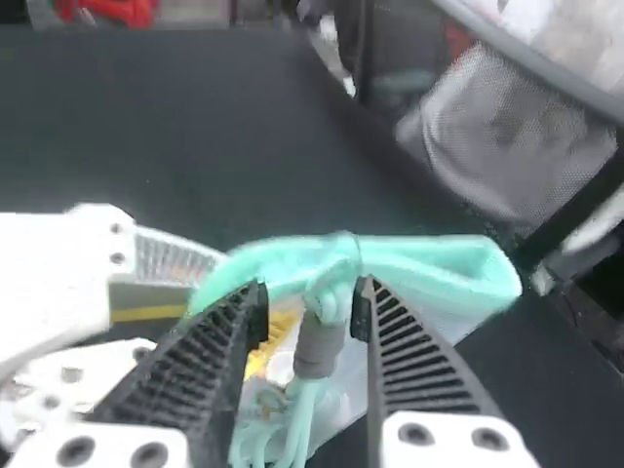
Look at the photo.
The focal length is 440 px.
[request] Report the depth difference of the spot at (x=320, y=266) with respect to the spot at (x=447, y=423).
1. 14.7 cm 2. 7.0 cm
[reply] 2
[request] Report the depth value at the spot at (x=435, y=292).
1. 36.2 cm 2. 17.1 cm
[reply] 2
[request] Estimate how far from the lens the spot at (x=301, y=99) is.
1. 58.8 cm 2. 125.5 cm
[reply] 1
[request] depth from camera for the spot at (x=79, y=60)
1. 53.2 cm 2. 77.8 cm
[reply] 1
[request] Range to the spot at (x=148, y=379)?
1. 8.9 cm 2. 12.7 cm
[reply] 1
